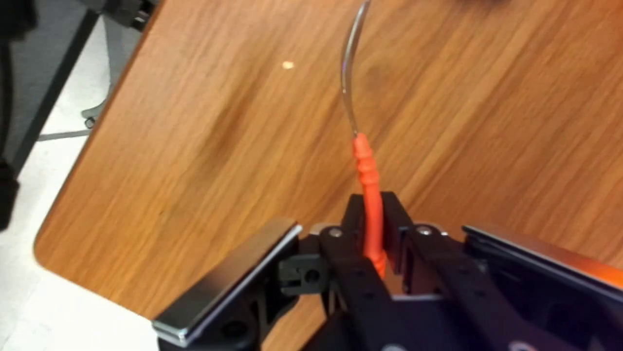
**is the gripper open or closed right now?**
it looks closed, gripping something between its fingers.

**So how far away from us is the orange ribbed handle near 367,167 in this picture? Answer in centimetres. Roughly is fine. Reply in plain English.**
From the lens, the orange ribbed handle near 367,167 is about 16 centimetres away.

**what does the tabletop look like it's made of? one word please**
wood

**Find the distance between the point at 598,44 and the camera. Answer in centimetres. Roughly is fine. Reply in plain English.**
The range from the camera to the point at 598,44 is 21 centimetres.

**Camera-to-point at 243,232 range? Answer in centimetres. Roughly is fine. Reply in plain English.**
The estimated depth of the point at 243,232 from the camera is 22 centimetres.

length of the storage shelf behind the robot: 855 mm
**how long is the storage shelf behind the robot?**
the storage shelf is 855 mm long.

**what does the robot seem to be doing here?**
holding a thin tool over a table

